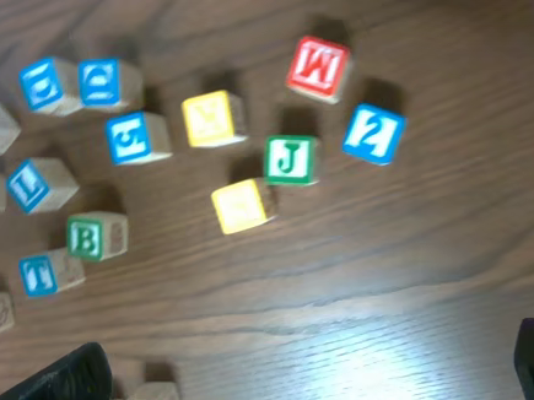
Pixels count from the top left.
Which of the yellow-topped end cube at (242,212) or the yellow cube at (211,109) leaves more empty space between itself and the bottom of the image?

the yellow cube

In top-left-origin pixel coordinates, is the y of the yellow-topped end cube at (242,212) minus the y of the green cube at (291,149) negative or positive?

positive

